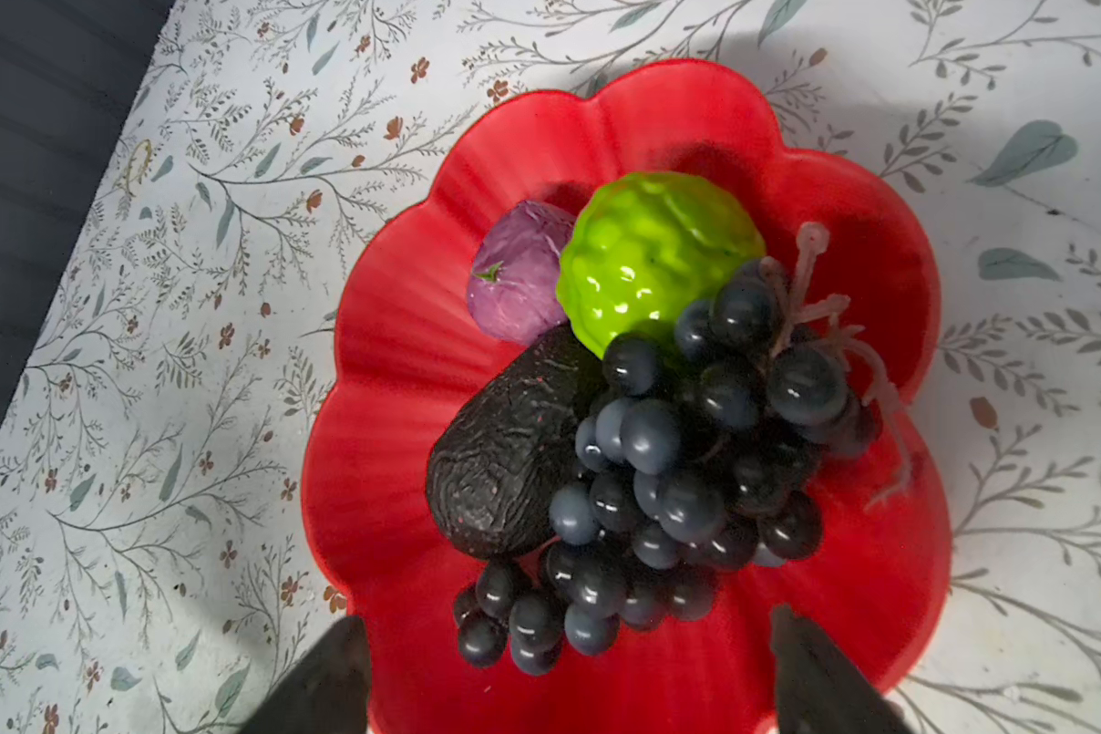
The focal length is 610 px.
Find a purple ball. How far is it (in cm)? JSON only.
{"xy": [519, 275], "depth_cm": 23.8}
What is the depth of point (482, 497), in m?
0.218
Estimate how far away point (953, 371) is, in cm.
20.7
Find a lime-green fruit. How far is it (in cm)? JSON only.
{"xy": [655, 262], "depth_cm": 19.2}
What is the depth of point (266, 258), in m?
0.418
